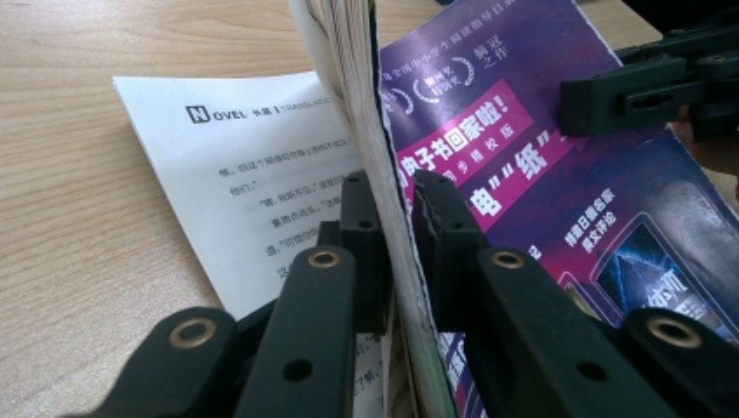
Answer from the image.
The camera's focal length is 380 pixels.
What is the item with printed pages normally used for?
Reading.
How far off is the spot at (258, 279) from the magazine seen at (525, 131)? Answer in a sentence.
In the real scene, the magazine seen at (525, 131) and the spot at (258, 279) are separated by 119 millimeters, point to point.
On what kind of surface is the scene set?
The scene is set on a light wooden surface with a visible grain.
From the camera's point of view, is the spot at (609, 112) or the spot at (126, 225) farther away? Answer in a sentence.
Checking the spot at (126, 225) against the spot at (609, 112), the farther from the camera turns out to be the spot at (609, 112).
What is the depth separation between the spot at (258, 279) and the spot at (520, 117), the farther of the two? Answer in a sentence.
The depth of the spot at (520, 117) exceeds that of the spot at (258, 279) by 48 millimeters.
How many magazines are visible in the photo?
There is one magazine visible in the photo.
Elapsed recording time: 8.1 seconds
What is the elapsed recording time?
The elapsed recording time is 8.1 seconds.
